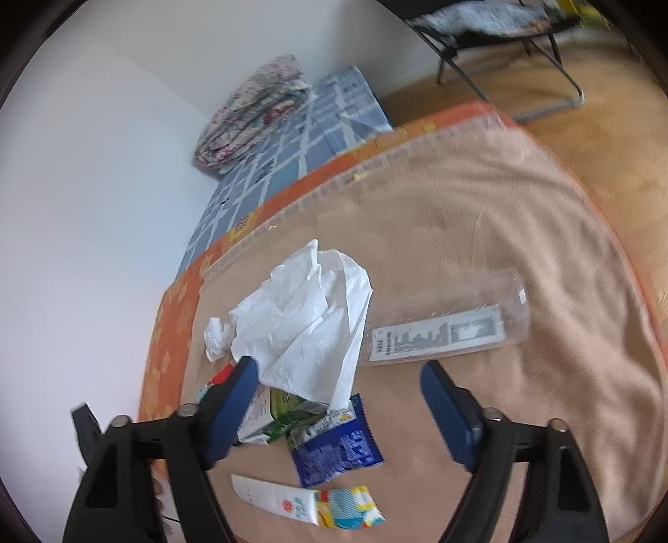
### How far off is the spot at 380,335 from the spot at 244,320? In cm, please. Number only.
13

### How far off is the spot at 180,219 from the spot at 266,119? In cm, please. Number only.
66

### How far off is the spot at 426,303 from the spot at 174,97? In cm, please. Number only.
199

